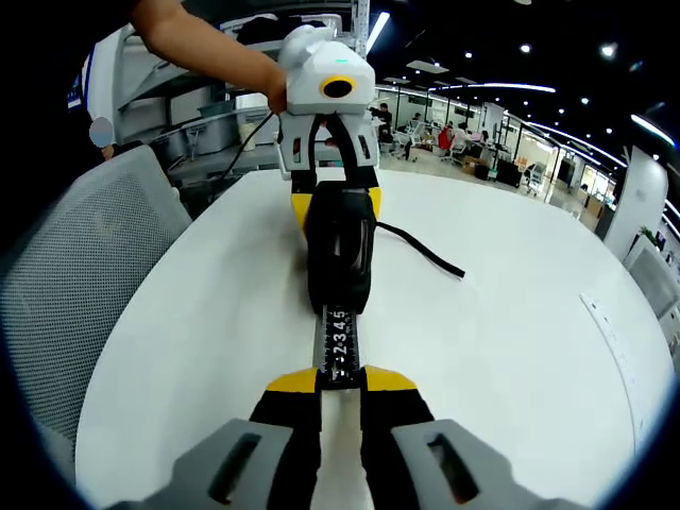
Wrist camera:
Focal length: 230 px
- Looking at this photo, what's the depth of the tape measure at (341, 249)?
A: 15 centimeters
B: 9 centimeters
- A
- Quick one: depth of the blade at (338, 345)?
A: 13 centimeters
B: 9 centimeters
C: 20 centimeters
D: 6 centimeters
- A
- How distant is the blade at (338, 345) from the tape measure at (341, 249)?
A: 6 centimeters
B: 12 centimeters
C: 3 centimeters
- A
- From the camera's point of view, is the spot at (304, 318) or the spot at (187, 167) farther away?
A: the spot at (187, 167)
B: the spot at (304, 318)
- A
- Verify: the spot at (508, 271) has smaller depth from the camera than the spot at (274, 184).
A: Yes
B: No
- A
